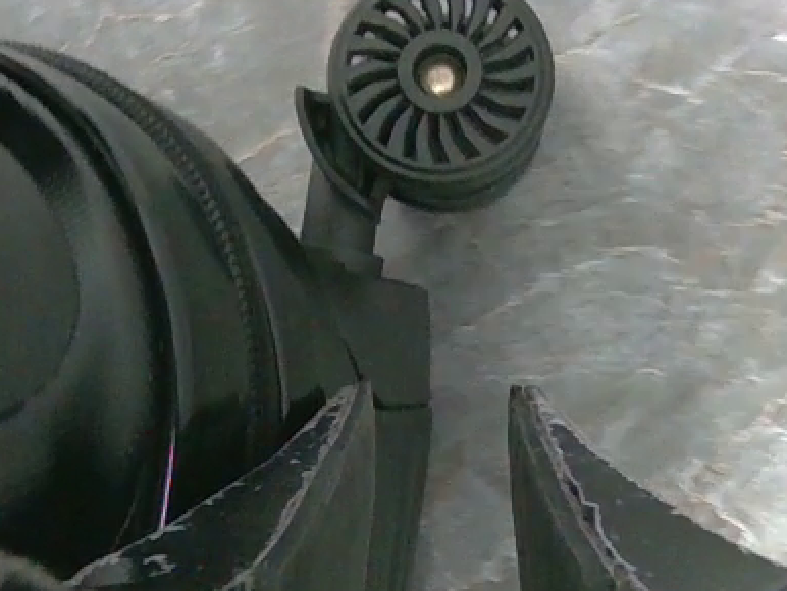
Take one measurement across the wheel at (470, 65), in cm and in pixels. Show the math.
True span: about 5.2 cm
Opposite edges: (359, 151), (535, 16)
Apparent span = sqrt((535 - 359)^2 + (151 - 16)^2) = 222 px
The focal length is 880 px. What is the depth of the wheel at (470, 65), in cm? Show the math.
Distance from the camera = focal length * true span / apparent span = 880 * 5.2 / 222 = 20.6 cm
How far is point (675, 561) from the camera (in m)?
0.076
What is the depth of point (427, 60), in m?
0.208
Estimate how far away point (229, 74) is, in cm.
27.5
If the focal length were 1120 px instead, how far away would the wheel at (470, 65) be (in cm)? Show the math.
Distance from the camera = focal length * true span / apparent span = 1120 * 5.2 / 222 = 26.2 cm
